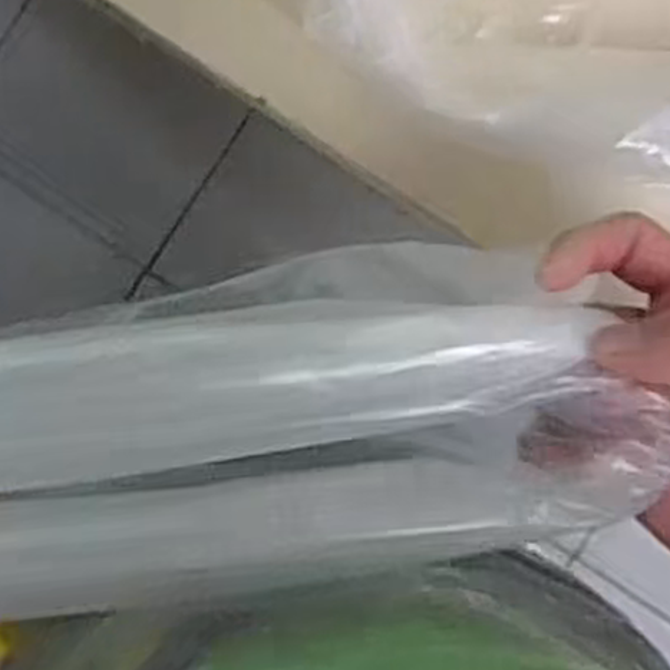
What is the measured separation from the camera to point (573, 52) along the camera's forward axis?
21.21 inches

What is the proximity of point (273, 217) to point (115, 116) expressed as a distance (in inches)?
8.75

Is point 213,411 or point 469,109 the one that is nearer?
point 213,411

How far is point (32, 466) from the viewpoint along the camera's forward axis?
37.3 centimetres

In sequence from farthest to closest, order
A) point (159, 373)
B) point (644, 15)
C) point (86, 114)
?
point (86, 114) > point (644, 15) > point (159, 373)

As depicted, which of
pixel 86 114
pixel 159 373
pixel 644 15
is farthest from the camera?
pixel 86 114

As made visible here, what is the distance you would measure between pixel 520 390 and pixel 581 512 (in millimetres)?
43

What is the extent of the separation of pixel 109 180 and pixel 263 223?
0.633 ft

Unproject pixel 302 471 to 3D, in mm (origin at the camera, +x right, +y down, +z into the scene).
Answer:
(-11, 47, 394)

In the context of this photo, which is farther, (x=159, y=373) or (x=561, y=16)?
(x=561, y=16)

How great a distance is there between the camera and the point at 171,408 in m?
0.365

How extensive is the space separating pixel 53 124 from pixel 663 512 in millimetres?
1075

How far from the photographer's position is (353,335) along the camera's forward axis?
0.367m

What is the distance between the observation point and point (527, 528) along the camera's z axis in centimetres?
36.6

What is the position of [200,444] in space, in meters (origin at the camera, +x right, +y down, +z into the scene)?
(-0.044, 0.035, 0.372)

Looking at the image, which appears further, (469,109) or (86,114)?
(86,114)

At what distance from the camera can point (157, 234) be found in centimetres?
133.5

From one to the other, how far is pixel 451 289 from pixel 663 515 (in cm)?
10.9

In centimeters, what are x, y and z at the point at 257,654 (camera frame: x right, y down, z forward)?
(-2.5, 10.2, 36.9)

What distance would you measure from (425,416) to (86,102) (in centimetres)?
104.2

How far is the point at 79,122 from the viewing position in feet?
4.338

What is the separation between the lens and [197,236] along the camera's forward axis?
1.323 metres

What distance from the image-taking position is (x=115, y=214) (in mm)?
1340
